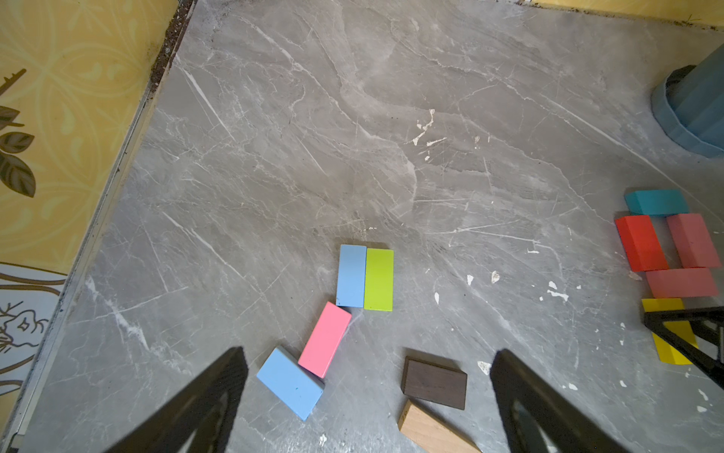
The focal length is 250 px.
How far does the TCP still need to travel forward to reach the level of the dark brown block near (431, 382) in cm?
around 8.9 centimetres
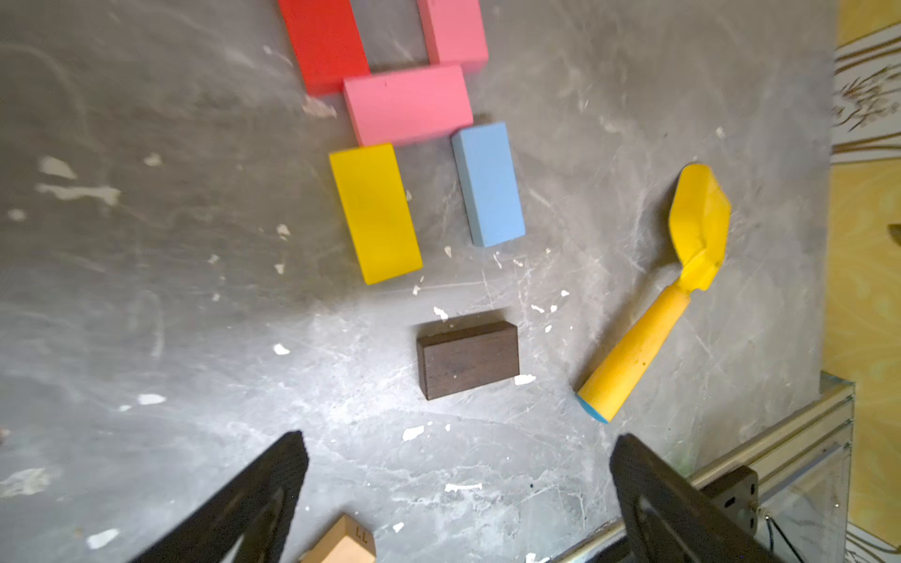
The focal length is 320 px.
How far does the TCP still need to travel forward to reach the level of the yellow block near (364, 169) in cm?
around 9.3 centimetres
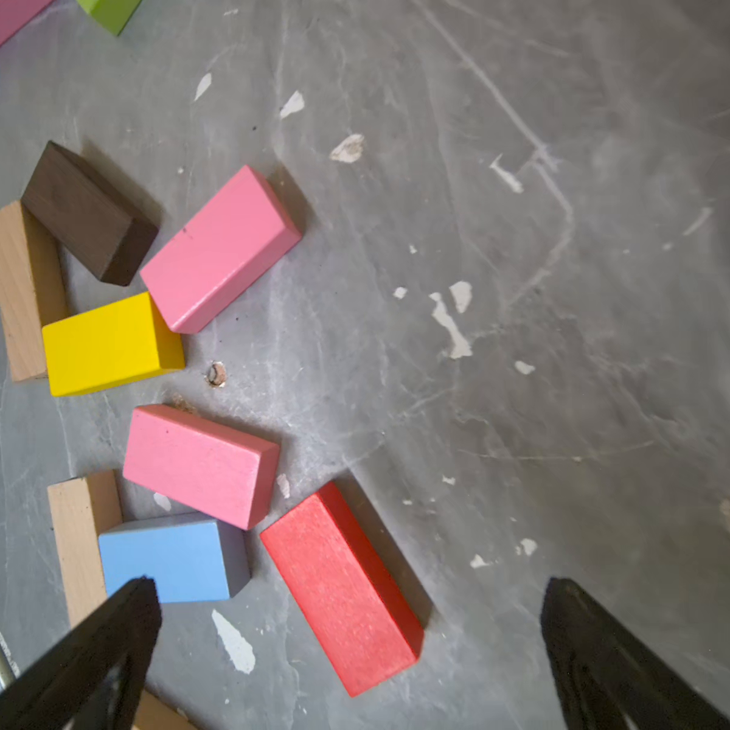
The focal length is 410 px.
How far does the TCP still need to travel forward to reach the level of the light blue block near (188, 551) in cm?
around 5.3 centimetres
